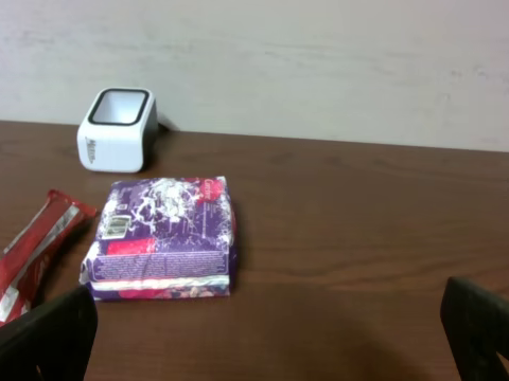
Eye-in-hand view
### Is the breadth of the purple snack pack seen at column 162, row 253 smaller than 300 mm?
yes

